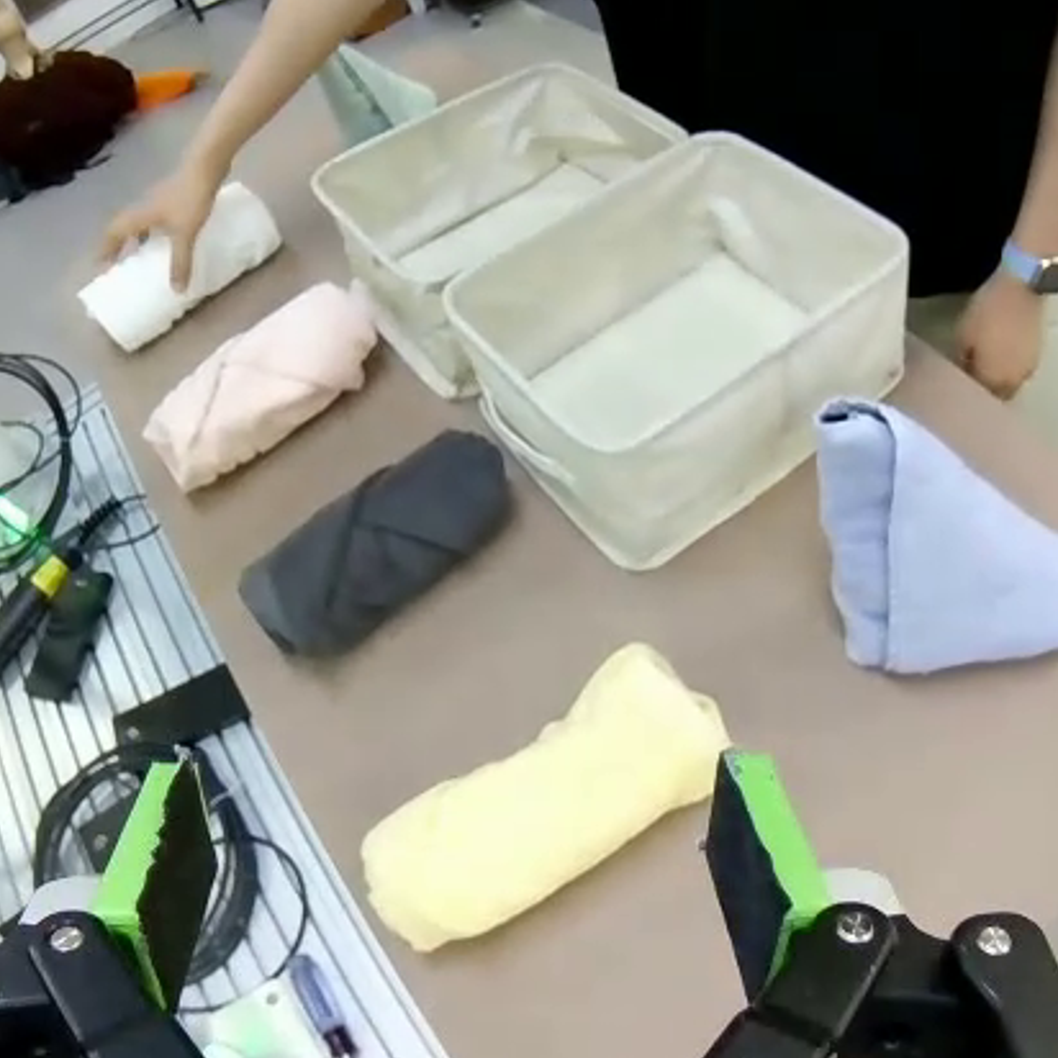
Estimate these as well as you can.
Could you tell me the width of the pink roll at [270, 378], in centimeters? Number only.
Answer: 9.3
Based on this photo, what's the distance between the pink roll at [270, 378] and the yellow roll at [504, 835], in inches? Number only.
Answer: 17.1
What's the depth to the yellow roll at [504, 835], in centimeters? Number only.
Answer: 49.8
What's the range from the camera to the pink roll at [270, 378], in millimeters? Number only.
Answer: 764
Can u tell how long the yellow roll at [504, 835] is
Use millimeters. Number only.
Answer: 224
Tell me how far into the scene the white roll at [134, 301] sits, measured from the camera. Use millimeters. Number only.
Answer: 903
